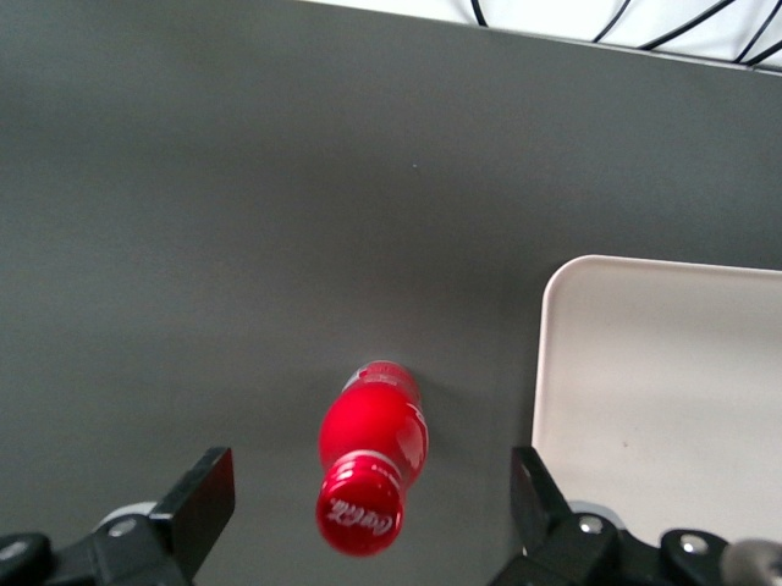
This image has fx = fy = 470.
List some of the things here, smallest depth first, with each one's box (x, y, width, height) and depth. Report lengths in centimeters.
1. red bottle: [316, 361, 112, 194]; 17.4 cm
2. white plastic tray: [533, 256, 249, 288]; 33.1 cm

